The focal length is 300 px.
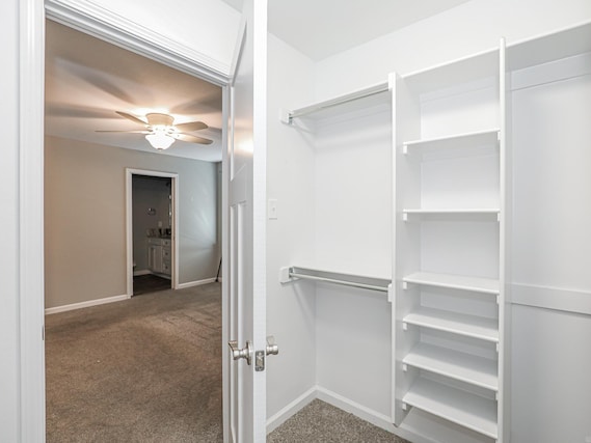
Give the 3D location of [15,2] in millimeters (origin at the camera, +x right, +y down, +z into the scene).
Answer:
(-927, -723, 952)

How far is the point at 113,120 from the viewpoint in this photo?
348 cm

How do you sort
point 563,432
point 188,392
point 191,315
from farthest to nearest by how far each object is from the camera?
1. point 191,315
2. point 188,392
3. point 563,432

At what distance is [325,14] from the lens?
1733 mm

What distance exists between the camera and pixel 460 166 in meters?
1.69

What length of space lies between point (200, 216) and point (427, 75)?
5073 millimetres

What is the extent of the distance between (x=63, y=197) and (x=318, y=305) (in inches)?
158

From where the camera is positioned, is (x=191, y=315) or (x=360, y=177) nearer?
(x=360, y=177)

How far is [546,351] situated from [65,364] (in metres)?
3.61

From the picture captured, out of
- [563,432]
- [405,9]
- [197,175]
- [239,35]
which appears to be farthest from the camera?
[197,175]

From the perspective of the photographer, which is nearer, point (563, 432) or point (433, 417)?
point (563, 432)

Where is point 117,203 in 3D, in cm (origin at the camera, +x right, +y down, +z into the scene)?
(-281, -28, 461)

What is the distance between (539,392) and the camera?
58.7 inches

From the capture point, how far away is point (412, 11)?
5.66 ft

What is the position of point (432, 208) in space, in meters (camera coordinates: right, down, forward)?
(0.81, -0.08, 1.79)

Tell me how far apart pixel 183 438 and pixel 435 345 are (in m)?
1.63

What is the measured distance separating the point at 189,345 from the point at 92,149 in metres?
3.29

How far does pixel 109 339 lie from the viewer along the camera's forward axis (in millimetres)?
3250

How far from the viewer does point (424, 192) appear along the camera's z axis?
181 centimetres

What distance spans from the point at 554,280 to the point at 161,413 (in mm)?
2489

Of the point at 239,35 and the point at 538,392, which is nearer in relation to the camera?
the point at 239,35

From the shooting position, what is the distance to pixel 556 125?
1.46m

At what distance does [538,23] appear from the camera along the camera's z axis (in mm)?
1485
